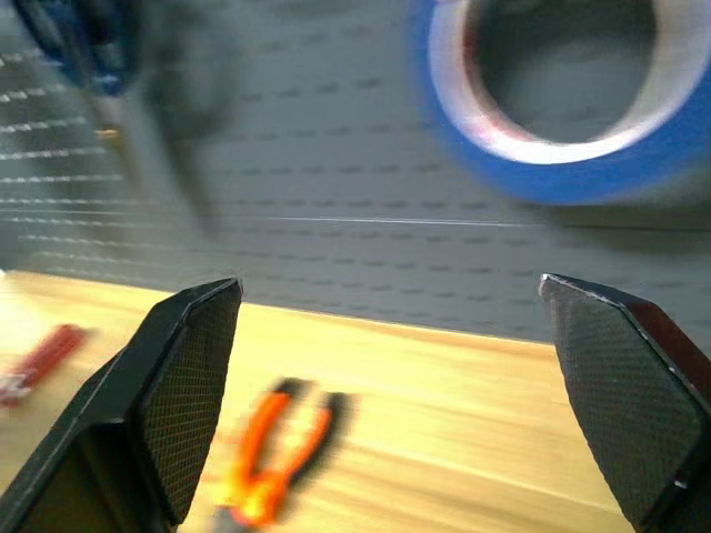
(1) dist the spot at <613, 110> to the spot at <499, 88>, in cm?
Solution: 4.7
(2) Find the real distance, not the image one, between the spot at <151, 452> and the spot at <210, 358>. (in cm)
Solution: 2.3
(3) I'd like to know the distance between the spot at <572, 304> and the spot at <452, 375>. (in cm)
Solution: 21.2
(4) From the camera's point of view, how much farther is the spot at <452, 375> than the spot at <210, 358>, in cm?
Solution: 20.9
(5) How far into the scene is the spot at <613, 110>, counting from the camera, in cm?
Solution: 17.8
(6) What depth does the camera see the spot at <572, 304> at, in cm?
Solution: 9.0
